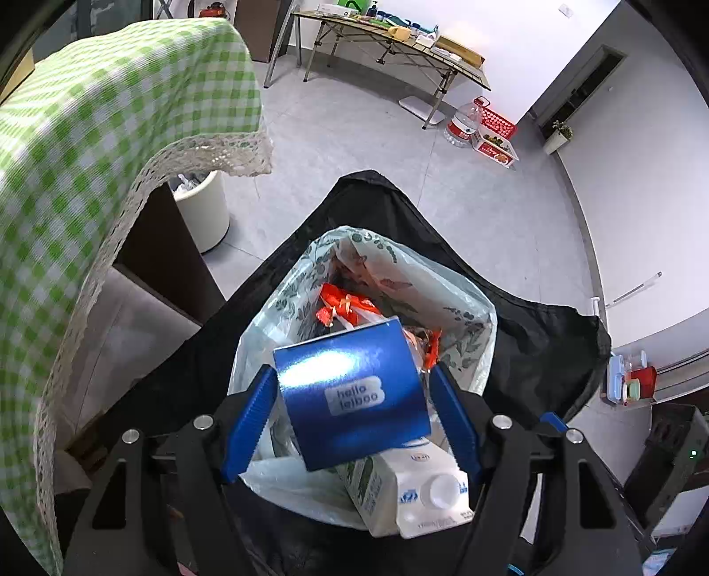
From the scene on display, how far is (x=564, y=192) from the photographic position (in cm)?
187.2

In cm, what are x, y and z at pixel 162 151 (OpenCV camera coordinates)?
(-11.5, -9.0, 11.7)

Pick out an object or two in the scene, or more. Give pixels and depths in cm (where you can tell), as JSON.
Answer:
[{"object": "milk carton", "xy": [417, 492]}, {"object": "trash bag", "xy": [470, 310], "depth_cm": 27.4}, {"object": "blue box", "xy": [355, 395], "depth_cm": 11.0}]

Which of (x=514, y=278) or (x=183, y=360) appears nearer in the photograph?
(x=183, y=360)

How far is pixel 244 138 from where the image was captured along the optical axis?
167 mm

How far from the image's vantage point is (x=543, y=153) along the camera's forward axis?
2.097 meters

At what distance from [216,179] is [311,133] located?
2.383ft

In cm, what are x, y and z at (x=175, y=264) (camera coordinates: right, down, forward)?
(-19.3, -3.8, 25.1)

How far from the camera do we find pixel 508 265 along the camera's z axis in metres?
1.155

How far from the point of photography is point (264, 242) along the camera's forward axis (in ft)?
2.724

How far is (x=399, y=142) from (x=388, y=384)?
1445mm

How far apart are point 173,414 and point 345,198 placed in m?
0.365

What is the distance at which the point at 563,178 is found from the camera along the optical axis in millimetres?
2010

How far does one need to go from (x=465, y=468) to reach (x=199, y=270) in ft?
1.150

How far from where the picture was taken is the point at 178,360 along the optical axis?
0.286 metres

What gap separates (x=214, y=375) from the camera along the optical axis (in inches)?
11.63

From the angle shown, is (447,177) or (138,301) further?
(447,177)

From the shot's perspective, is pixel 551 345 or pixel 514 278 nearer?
pixel 551 345
